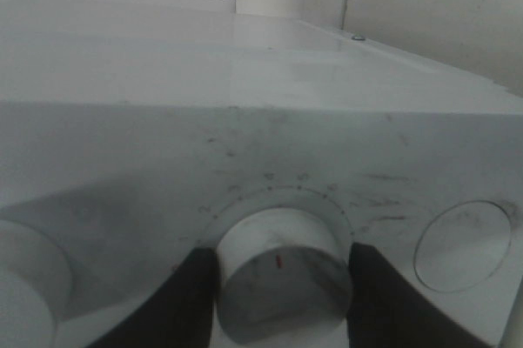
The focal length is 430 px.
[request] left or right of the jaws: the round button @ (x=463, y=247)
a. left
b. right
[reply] b. right
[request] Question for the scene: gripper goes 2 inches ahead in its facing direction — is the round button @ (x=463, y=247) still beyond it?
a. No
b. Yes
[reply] a. No
